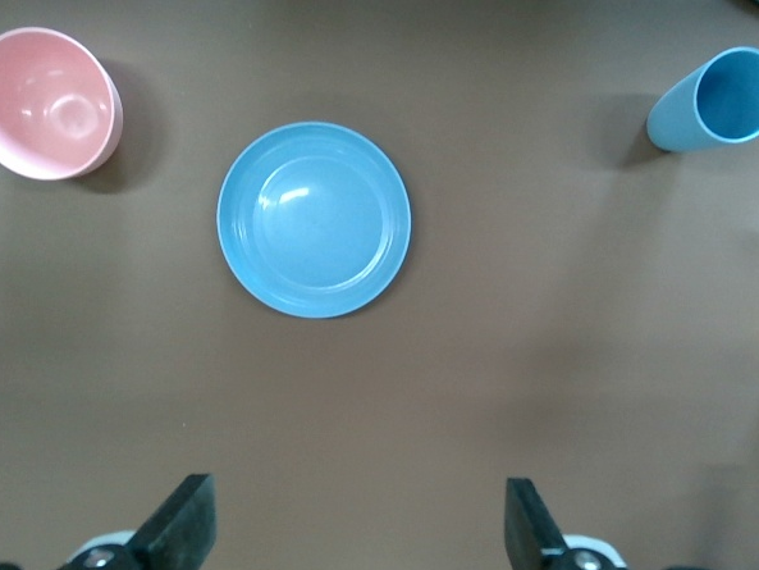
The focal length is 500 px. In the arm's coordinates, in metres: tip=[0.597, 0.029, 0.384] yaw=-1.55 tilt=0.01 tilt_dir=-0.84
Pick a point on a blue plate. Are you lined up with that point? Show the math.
Blue plate: at (312, 204)
Going straight down, the gripper lands at: (381, 325)
Error right in the picture ~ -0.071 m
Error up in the picture ~ 0.132 m
Picture right, in the arm's axes = (cos(yaw), sin(yaw)) = (cos(-1.55), sin(-1.55)) = (0.021, -1.000)
Picture up, in the arm's axes = (-sin(yaw), cos(yaw)) = (1.000, 0.021)
Move = error right * picture right + error up * picture up = -0.071 * (0.021, -1.000) + 0.132 * (1.000, 0.021) = (0.131, 0.074) m
Goal = tip + move = (0.597, 0.029) + (0.131, 0.074) = (0.728, 0.103) m
Distance to move = sqrt(0.131**2 + 0.074**2) = 0.150 m
Lined up (within 0.02 m)? 0.150 >= 0.02, so no
